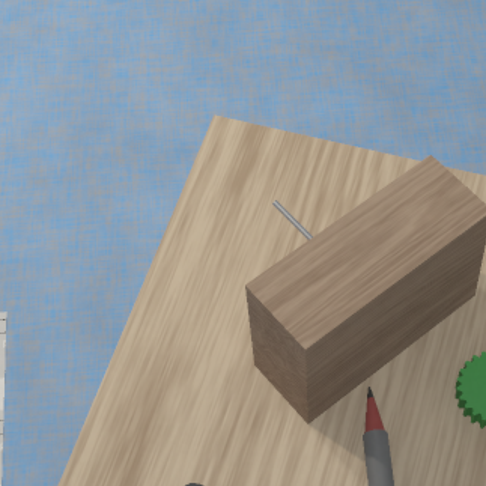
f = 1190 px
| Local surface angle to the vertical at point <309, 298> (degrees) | 90 |
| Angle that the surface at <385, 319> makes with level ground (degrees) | 90 |
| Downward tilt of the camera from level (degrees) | 57 |
